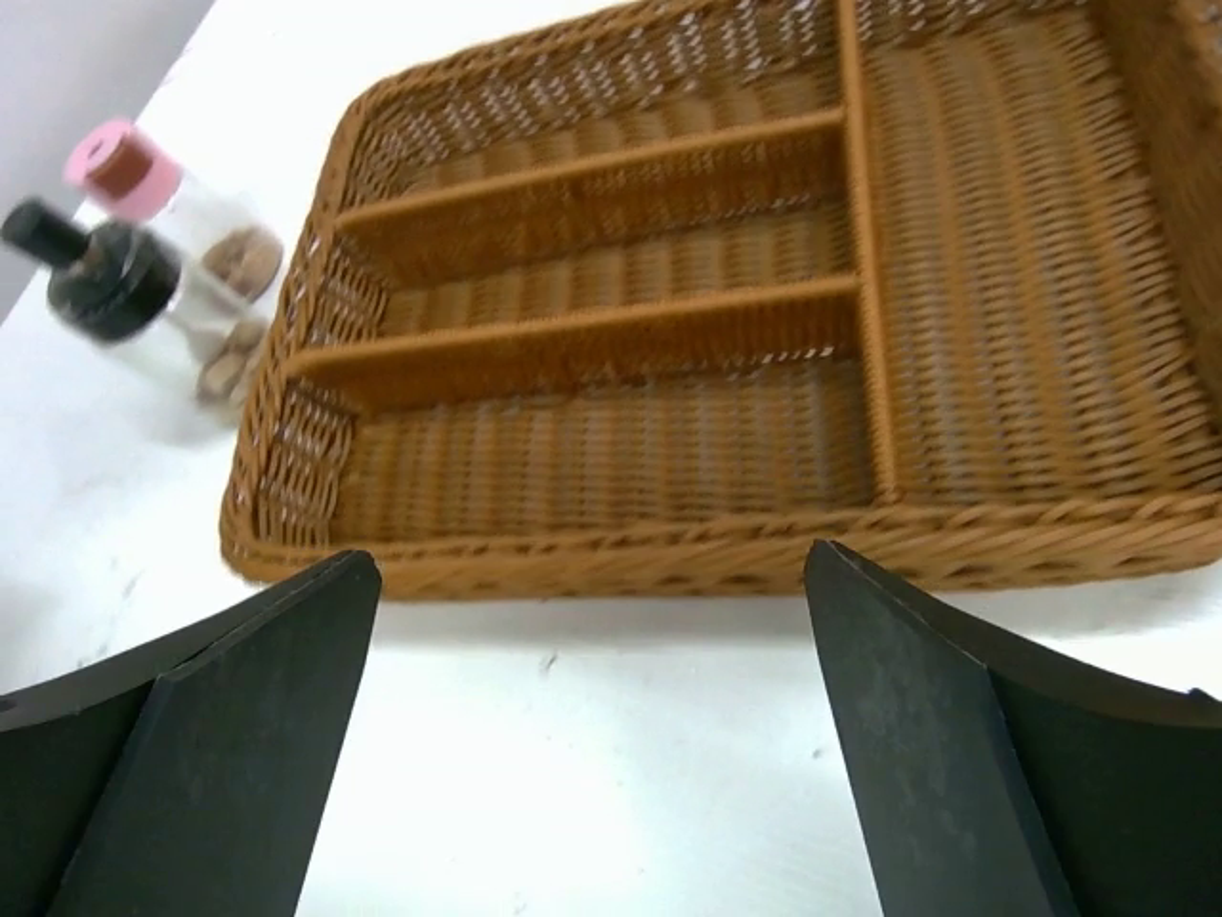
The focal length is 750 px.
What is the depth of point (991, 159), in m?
0.322
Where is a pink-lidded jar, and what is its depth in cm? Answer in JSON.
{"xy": [128, 176], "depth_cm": 40.0}
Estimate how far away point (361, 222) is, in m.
0.376
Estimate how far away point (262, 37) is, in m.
0.629
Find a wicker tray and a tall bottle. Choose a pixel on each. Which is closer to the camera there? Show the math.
Wicker tray: pixel (982, 310), depth: about 29.4 cm
Tall bottle: pixel (125, 291), depth: about 34.2 cm
Comparison: 29.4 < 34.2
Closer to the camera: wicker tray
